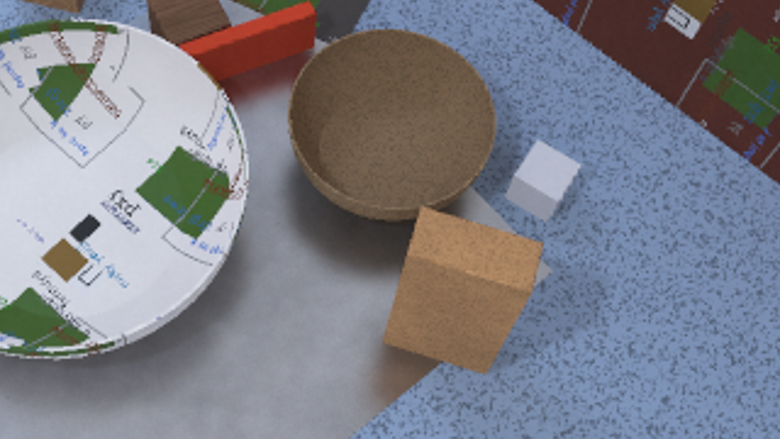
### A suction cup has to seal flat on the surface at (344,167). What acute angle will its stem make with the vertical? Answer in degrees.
0 degrees

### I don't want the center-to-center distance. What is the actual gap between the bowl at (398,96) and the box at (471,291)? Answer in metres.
0.034m

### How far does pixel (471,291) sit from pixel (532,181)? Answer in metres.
0.139m

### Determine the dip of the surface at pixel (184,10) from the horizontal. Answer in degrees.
0 degrees

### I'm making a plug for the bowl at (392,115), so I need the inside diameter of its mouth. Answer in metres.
0.119m

